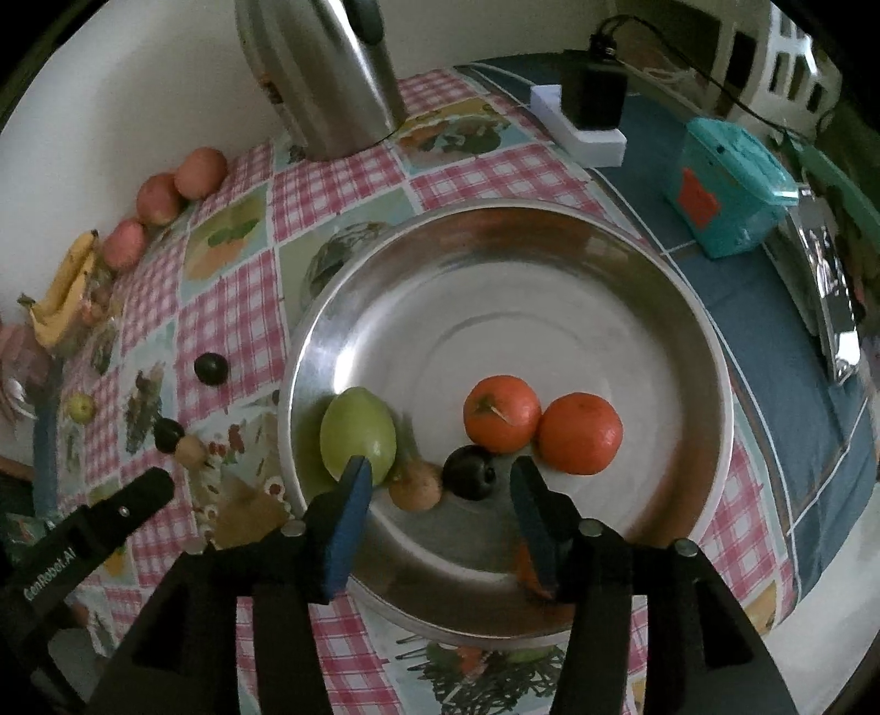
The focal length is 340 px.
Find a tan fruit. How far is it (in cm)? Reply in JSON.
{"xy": [417, 487], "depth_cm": 14.9}
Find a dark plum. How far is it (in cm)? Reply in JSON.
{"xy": [469, 473], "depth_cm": 14.7}
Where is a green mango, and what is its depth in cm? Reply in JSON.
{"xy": [358, 432], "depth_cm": 15.1}
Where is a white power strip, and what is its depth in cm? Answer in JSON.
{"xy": [578, 132], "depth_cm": 19.8}
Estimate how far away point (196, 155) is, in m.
0.266
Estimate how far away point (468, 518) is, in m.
0.161
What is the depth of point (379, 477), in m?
0.151
